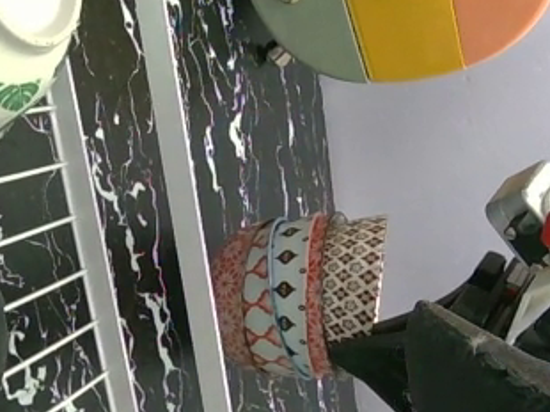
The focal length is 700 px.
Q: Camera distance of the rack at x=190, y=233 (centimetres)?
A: about 30.4 cm
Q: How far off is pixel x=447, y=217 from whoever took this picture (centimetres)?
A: about 83.8 cm
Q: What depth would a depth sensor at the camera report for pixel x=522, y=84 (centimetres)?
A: about 77.7 cm
